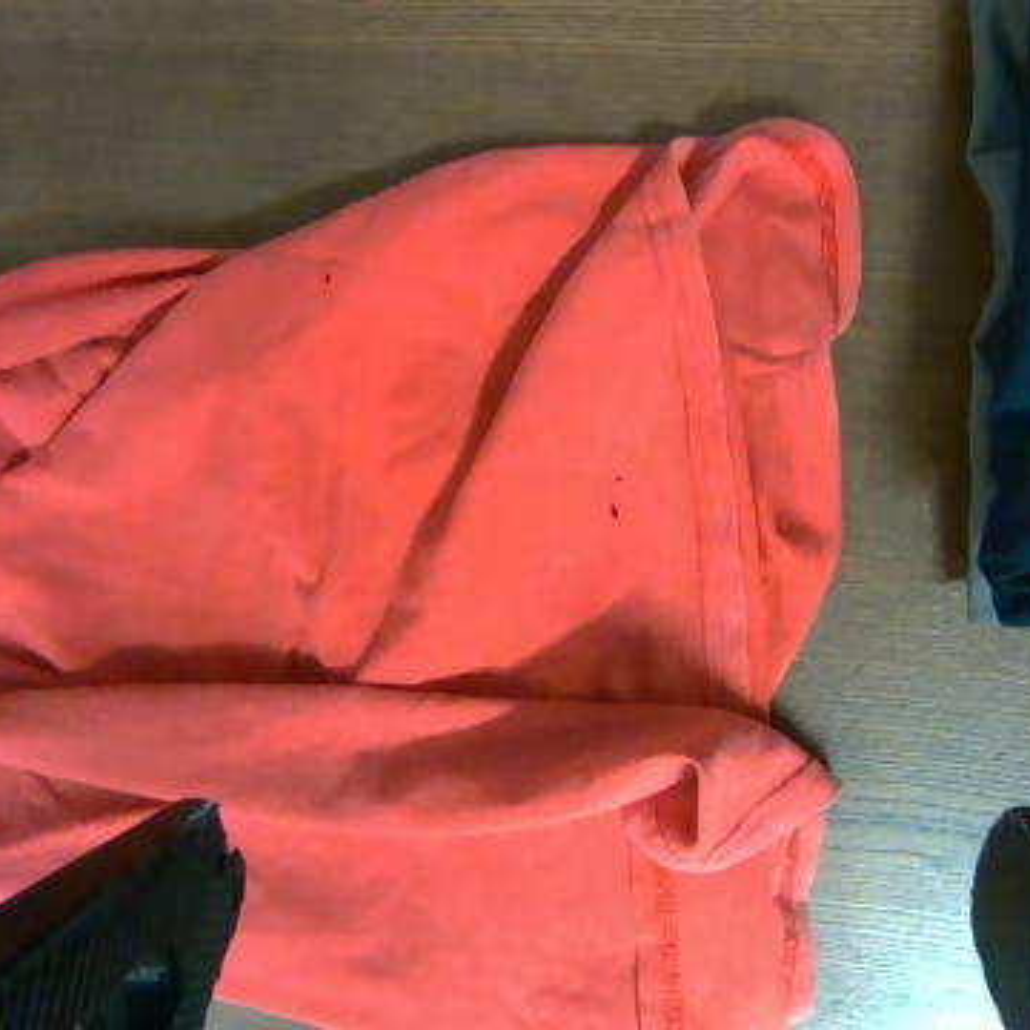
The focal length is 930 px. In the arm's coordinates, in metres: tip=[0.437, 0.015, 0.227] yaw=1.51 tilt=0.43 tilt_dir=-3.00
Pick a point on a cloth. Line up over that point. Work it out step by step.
Cloth: pixel (316, 530)
Spot straight below the gripper: (668, 612)
Error right in the image ≈ -0.125 m
Error up in the image ≈ 0.026 m
Image right, in the arm's axes = (cos(yaw), sin(yaw)) = (cos(1.51), sin(1.51)) = (0.061, 0.998)
Image up, in the arm's axes = (-sin(yaw), cos(yaw)) = (-0.998, 0.061)
Move = error right * image right + error up * image up = -0.125 * (0.061, 0.998) + 0.026 * (-0.998, 0.061) = (-0.034, -0.123) m
New position = tip + move = (0.437, 0.015) + (-0.034, -0.123) = (0.403, -0.108) m
Length of the move = sqrt((-0.034)^2 + (-0.123)^2) = 0.128 m
Already lined up (within 0.02 m)? 0.128 >= 0.02, so no
